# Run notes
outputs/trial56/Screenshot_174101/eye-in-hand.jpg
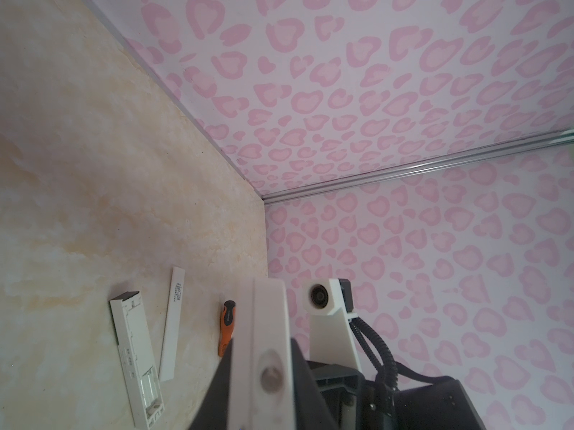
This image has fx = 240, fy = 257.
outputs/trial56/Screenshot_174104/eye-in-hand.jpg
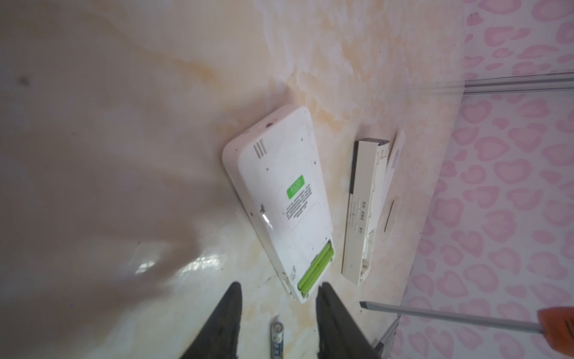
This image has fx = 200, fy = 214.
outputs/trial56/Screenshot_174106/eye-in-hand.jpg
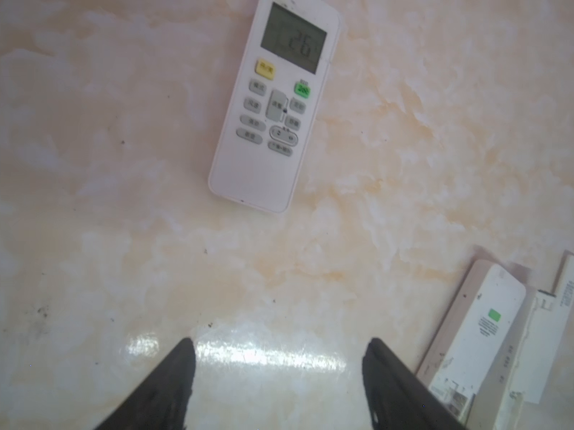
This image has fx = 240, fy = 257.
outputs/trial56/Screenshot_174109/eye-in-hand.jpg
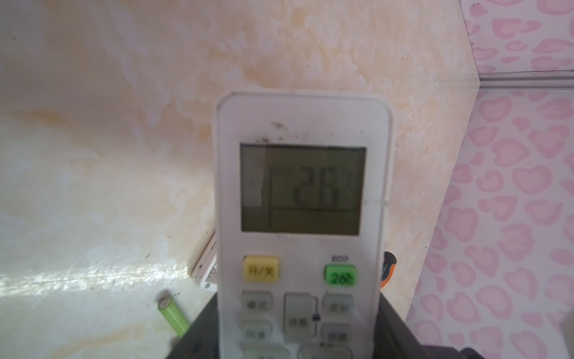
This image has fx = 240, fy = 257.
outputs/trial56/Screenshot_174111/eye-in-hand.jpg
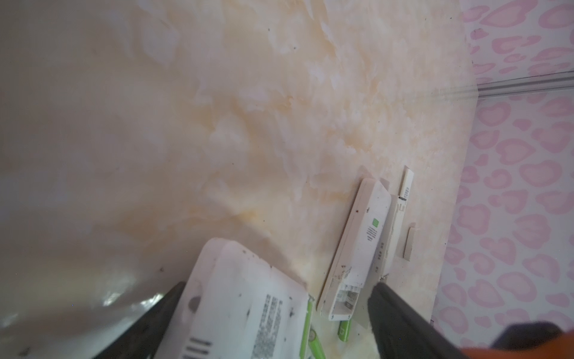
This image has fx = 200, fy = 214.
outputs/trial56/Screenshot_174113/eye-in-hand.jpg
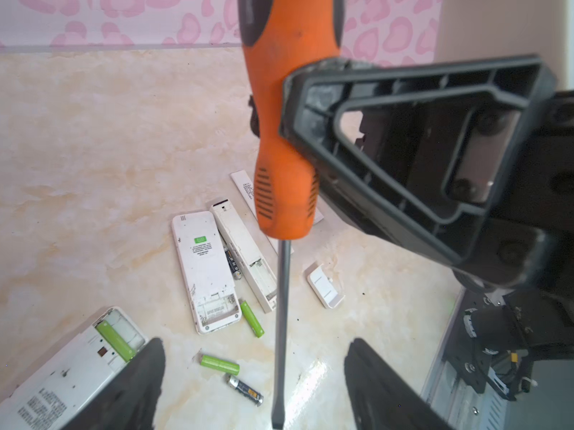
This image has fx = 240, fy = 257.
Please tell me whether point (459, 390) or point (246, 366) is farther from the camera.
Point (459, 390)
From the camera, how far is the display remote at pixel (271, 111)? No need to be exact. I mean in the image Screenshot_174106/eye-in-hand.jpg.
About 15 centimeters
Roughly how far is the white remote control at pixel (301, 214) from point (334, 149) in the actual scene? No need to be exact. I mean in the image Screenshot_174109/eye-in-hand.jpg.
About 2 centimeters
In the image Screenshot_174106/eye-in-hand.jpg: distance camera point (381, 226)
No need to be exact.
About 20 centimeters
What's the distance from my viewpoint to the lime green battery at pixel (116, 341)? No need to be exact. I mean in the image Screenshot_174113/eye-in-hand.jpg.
About 21 centimeters
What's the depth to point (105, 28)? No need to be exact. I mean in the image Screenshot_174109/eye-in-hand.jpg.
About 12 centimeters
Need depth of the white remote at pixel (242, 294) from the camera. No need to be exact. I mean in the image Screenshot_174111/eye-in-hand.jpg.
About 9 centimeters
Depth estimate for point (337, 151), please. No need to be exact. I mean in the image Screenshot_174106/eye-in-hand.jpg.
About 18 centimeters
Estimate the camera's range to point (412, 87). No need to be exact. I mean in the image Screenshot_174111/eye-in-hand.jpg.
About 27 centimeters
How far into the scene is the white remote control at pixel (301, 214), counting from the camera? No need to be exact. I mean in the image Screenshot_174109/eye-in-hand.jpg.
About 7 centimeters
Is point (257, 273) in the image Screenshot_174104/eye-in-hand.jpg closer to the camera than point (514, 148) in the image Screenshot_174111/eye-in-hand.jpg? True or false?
True
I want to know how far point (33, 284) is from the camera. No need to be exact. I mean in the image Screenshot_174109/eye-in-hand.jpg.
About 13 centimeters
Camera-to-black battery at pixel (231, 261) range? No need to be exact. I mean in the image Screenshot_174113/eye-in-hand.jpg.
About 31 centimeters
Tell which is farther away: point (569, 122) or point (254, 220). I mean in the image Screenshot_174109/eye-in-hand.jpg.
Point (569, 122)
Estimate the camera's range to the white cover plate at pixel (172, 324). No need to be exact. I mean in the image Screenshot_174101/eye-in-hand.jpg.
About 35 centimeters
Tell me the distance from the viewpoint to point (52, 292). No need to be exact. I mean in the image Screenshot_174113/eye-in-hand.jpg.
About 21 centimeters
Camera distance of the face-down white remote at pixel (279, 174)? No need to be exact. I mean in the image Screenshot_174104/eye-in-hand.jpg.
About 11 centimeters
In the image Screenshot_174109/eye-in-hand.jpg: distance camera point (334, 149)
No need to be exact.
About 7 centimeters
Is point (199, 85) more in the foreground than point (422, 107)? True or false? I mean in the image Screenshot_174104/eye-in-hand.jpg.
True
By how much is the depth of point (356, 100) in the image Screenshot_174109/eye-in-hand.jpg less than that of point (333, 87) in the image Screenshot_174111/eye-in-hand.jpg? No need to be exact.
10 centimeters
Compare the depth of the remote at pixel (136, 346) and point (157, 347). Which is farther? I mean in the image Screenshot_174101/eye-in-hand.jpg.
Point (157, 347)
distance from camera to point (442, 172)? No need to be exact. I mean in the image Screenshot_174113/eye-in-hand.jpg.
About 9 centimeters
